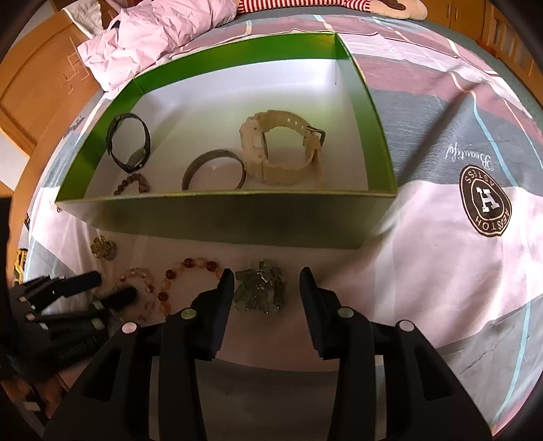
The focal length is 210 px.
Input: Give me the range from the camera to point (x=315, y=373).
Output: 4.1 inches
Input: Give me the range from the camera to point (x=225, y=358).
Output: 4.7 inches
Input: Give me the range from the camera to point (x=119, y=292).
Output: 5.4 inches
Input: Give me the range from the camera to point (x=317, y=295).
Output: 3.5 inches
Input: Give me the range from the camera to point (x=289, y=384).
Output: 4.1 inches
Input: Give me the range from the camera to point (x=122, y=311).
Output: 5.7 inches
Input: I'd like to know the distance between point (x=289, y=384) and point (x=225, y=358).
Output: 1.9 inches
Input: Range to point (x=391, y=101)?
Output: 7.1 inches
